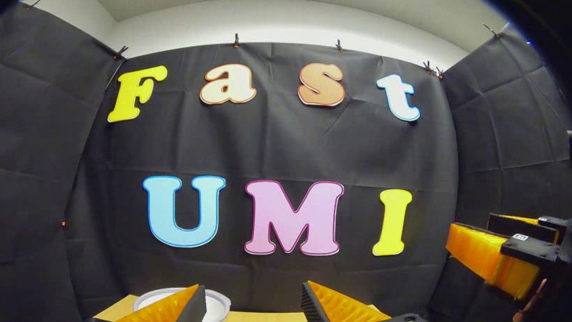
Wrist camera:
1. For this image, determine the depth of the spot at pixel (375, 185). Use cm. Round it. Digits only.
80
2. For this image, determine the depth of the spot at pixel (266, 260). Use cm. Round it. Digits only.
69
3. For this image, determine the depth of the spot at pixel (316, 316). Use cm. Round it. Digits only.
9
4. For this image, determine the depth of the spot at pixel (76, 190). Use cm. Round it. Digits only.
61
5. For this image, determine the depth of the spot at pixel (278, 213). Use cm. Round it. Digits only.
73
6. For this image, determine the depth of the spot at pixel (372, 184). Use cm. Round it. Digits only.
80
